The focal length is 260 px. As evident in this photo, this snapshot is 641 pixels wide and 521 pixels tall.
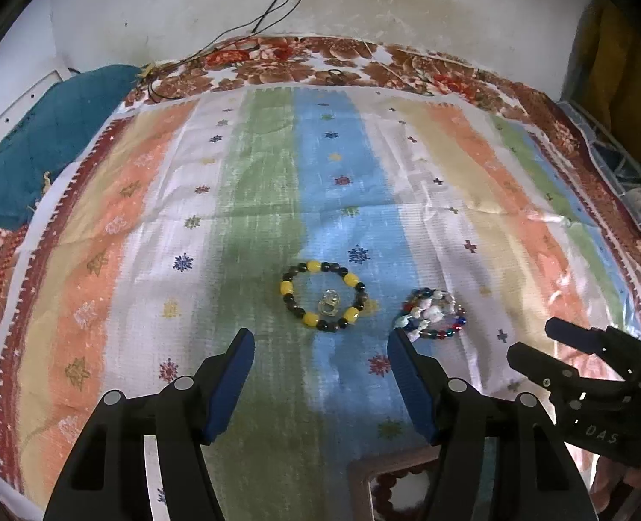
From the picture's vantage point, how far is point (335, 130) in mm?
404

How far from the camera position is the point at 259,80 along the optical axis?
20.81 inches

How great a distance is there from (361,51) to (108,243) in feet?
2.633

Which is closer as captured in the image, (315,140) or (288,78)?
(315,140)

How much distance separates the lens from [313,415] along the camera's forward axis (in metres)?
0.182

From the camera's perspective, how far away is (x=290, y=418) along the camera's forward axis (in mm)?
178

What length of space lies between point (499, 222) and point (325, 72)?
0.559 meters

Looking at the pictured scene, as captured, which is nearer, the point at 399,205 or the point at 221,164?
the point at 399,205

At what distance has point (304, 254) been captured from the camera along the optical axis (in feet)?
0.891

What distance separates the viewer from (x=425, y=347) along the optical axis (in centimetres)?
22.1

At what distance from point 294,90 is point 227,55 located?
34.0 centimetres

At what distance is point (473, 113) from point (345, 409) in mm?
715

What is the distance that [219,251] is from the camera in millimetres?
266

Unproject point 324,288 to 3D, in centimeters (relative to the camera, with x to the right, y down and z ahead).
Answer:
(0.4, 2.6, 25.2)

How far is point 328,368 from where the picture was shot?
20.7cm

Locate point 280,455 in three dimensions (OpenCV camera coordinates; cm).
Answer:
(-3.1, 14.9, 15.9)

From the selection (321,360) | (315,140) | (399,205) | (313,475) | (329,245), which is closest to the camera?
(313,475)

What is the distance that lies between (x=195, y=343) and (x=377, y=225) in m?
0.227

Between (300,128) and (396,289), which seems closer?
(396,289)

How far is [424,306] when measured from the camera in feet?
0.774

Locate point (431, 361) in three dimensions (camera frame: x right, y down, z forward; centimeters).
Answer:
(4.2, 3.8, 8.7)

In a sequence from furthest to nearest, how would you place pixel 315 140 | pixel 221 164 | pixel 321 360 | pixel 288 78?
pixel 288 78 → pixel 315 140 → pixel 221 164 → pixel 321 360
